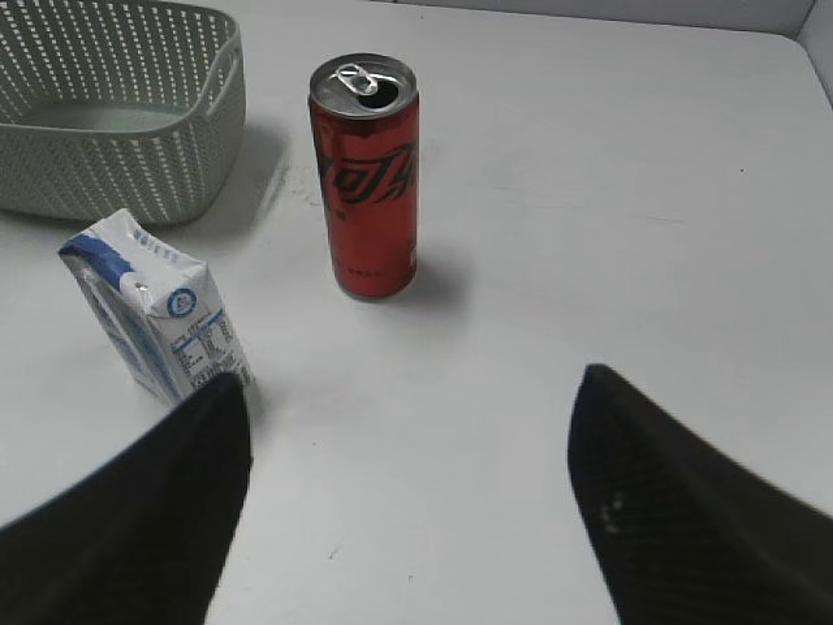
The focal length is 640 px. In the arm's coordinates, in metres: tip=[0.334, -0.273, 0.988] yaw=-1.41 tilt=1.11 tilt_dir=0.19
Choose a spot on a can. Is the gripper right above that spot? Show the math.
Can: at (362, 94)
Where the gripper would land: below the image
Offset right in the image ≈ -0.023 m
Offset up in the image ≈ 0.206 m
Image right, in the arm's axes = (cos(yaw), sin(yaw)) = (cos(-1.41), sin(-1.41)) = (0.160, -0.987)
Image up, in the arm's axes = (-sin(yaw), cos(yaw)) = (0.987, 0.160)
Move = offset right × image right + offset up × image up = -0.023 × (0.160, -0.987) + 0.206 × (0.987, 0.160) = (0.200, 0.056) m
New position = tip + move = (0.334, -0.273) + (0.200, 0.056) = (0.534, -0.217) m
Length of the move = √(0.200² + 0.056²) = 0.208 m
Lined up (within 0.02 m)? 0.208 ≥ 0.02, so no
